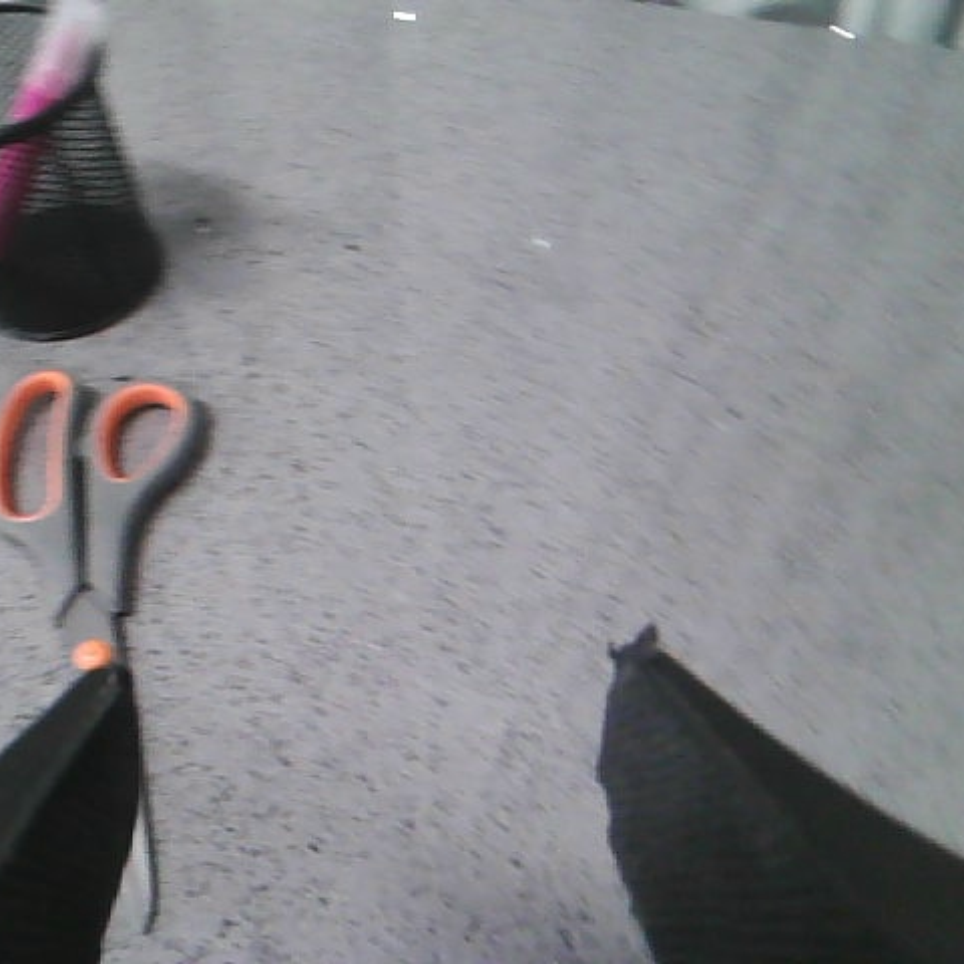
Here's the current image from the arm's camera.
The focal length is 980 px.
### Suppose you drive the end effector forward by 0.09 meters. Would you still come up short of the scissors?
Yes.

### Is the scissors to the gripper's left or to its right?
left

